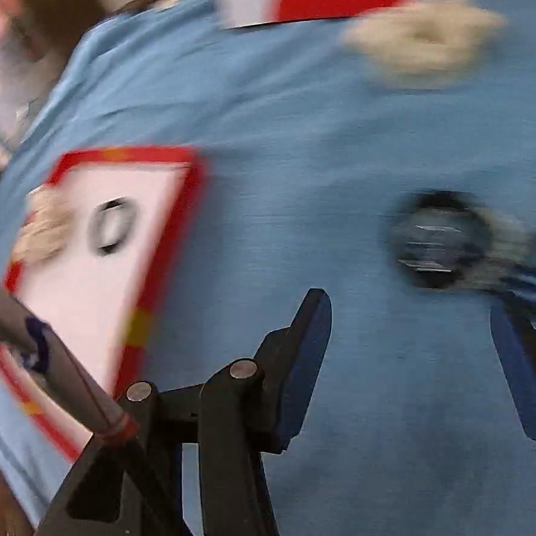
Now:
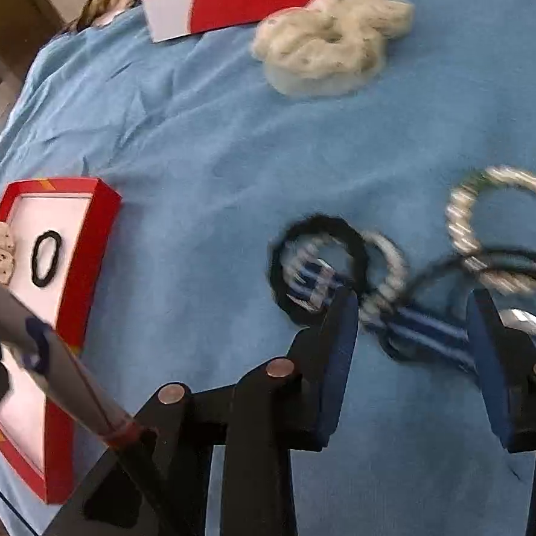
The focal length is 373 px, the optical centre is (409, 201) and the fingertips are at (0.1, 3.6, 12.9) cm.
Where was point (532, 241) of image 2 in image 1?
out of view
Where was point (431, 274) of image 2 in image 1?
out of view
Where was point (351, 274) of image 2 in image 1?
[469, 241]
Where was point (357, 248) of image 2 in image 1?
[474, 218]
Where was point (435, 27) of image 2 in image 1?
[517, 38]
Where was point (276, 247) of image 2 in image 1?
[392, 217]
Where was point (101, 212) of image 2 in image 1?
[184, 182]
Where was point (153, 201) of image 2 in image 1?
[244, 174]
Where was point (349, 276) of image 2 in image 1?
[467, 243]
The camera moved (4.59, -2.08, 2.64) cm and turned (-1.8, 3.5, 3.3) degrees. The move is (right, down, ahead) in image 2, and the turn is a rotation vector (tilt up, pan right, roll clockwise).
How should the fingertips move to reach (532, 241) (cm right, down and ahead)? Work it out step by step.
Same point in image 1: out of view, so can't triangulate
Depth by eye ≈ 17.5 cm
Right of the camera ≈ 6.0 cm
Down from the camera ≈ 2.0 cm
From the fingertips = (right, down, depth) - fingertips = (6.0, 2.0, 17.5) - (0.1, 3.6, 12.9) = (5.9, -1.6, 4.6) cm
Between the fingers? no
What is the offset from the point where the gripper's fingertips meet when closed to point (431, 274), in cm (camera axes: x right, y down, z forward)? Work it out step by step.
Same point in image 1: out of view, so can't triangulate
Depth by eye ≈ 16.6 cm
Right of the camera = (x - centre x) * depth / focal length = (431 - 409) * 16.6 / 373 = 1.0 cm
Down from the camera = (y - centre y) * depth / focal length = (274 - 201) * 16.6 / 373 = 3.2 cm
From the fingertips = (right, down, depth) - fingertips = (1.0, 3.2, 16.6) - (0.1, 3.6, 12.9) = (0.9, -0.4, 3.7) cm
Between the fingers? no
